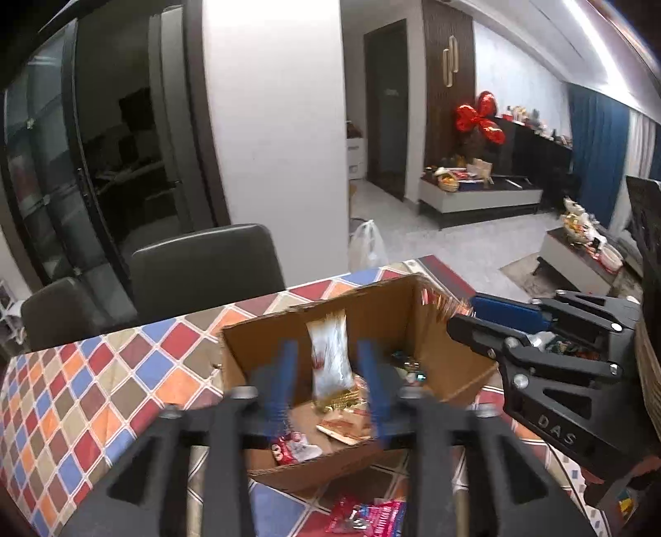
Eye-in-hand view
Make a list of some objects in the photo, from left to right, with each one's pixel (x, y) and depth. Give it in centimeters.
- black chair: [186, 274]; 50.2 cm
- red snack packet: [282, 455]; 23.0 cm
- red snack packet: [298, 445]; 25.0 cm
- brown snack packet: [351, 426]; 26.5 cm
- white plastic bag: [367, 249]; 150.3 cm
- brown cardboard box: [391, 313]; 30.5 cm
- red balloon: [467, 117]; 170.2 cm
- gray coffee table: [474, 202]; 201.6 cm
- red balloon: [486, 105]; 167.6 cm
- red balloon: [490, 129]; 163.7 cm

